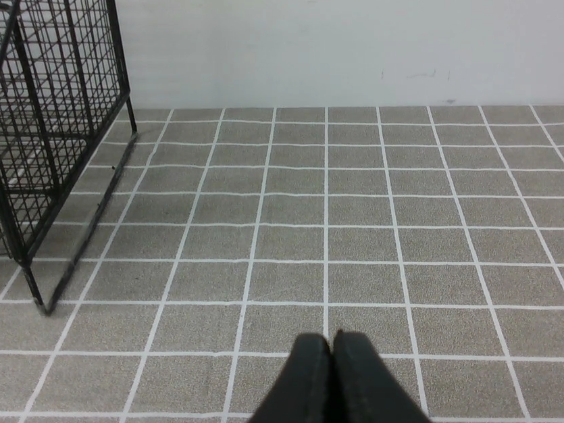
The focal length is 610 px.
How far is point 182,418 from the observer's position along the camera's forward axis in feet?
0.964

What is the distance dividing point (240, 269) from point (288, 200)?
0.086m

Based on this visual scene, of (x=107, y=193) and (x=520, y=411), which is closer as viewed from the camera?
(x=520, y=411)

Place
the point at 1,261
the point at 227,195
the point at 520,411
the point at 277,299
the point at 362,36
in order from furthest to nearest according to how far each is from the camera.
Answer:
the point at 362,36
the point at 227,195
the point at 1,261
the point at 277,299
the point at 520,411

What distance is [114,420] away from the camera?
29.4 cm

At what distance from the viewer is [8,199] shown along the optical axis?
0.314 metres

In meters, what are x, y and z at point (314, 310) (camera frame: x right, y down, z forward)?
(0.019, 0.057, 0.354)

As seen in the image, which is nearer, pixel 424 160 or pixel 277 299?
pixel 277 299

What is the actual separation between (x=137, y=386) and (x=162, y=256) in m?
0.109

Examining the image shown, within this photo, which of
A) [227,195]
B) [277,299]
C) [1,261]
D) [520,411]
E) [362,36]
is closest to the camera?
[520,411]

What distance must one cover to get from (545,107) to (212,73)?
0.316 m

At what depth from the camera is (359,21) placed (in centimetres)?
53.2

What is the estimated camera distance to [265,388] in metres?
0.307

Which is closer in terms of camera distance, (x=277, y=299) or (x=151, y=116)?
(x=277, y=299)

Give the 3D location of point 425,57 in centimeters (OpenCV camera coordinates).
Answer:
(12.9, -13.9, 55.1)

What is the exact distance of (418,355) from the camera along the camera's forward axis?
0.322 m

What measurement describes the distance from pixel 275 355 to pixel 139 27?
341mm

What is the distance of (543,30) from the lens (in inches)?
20.98

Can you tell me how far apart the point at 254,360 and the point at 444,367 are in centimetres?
9.9

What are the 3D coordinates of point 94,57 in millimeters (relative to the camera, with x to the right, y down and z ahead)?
(-140, -115, 471)

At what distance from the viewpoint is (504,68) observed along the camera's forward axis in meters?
0.555

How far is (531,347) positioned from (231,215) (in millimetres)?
217

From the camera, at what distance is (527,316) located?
0.344 meters
